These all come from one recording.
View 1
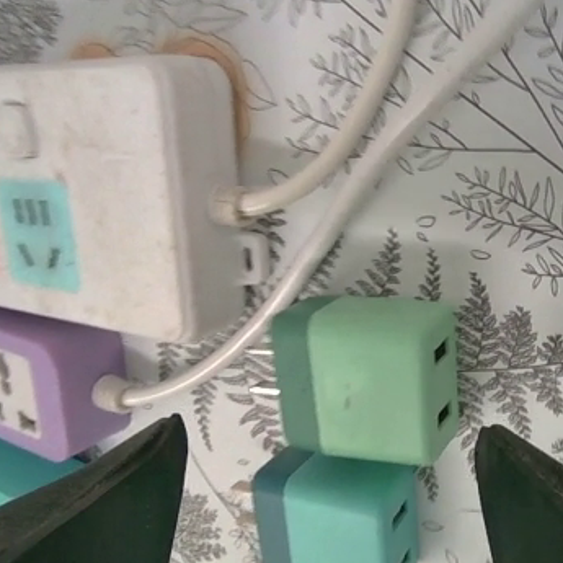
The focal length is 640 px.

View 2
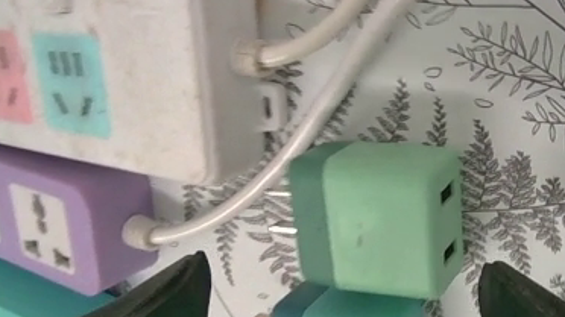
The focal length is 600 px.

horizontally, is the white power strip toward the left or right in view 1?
left
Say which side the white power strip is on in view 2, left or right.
left
